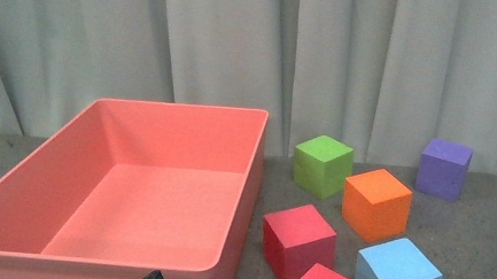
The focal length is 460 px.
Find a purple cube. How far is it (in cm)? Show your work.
Position in the image: (444, 160)
Opposite edges: (435, 195), (450, 142)
Size in pixels = √((450 − 435)² + (195 − 142)²) = 55 px
True size ≈ 8.0 cm
Distance from the camera = focal length × true size ÷ size in pixels = 460 × 8.0 ÷ 55 = 66.9 cm
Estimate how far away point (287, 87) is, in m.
0.698
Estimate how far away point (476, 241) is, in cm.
58.0
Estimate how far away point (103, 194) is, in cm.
61.9
